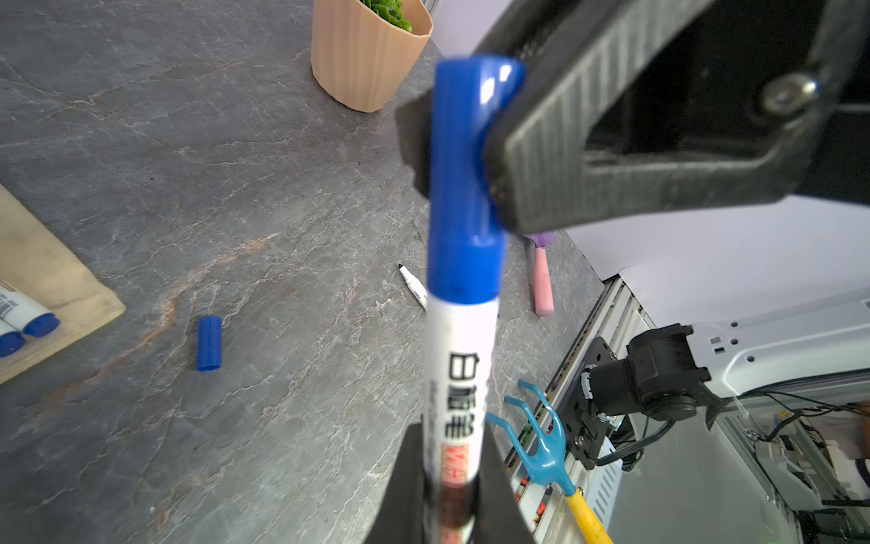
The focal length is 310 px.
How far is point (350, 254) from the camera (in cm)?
31.9
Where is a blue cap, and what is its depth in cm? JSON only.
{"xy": [210, 323], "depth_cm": 21.9}
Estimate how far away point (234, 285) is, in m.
0.25
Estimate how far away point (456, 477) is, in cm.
6.3
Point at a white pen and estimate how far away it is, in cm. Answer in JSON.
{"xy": [412, 282], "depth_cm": 33.7}
